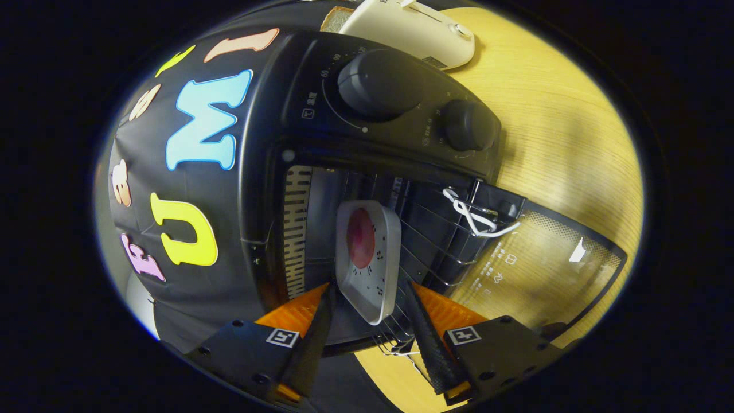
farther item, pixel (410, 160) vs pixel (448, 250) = Pixel (448, 250)
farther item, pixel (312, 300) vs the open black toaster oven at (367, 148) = Pixel (312, 300)
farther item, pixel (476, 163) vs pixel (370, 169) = Pixel (476, 163)
